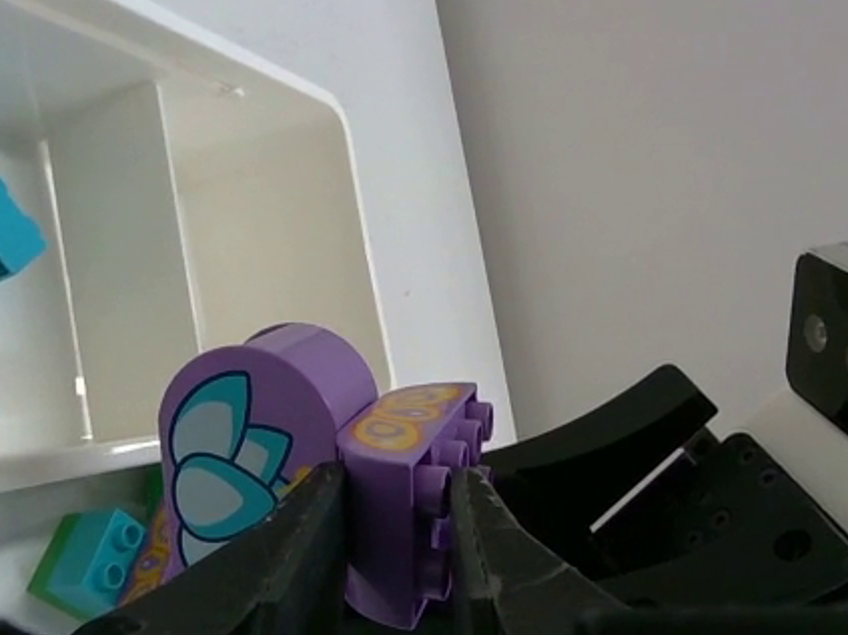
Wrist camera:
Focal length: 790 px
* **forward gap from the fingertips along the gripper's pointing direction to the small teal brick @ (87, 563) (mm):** 44
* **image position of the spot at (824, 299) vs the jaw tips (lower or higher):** higher
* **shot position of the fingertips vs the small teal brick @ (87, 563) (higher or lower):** higher
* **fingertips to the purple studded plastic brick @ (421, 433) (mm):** 9
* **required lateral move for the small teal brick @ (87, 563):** left
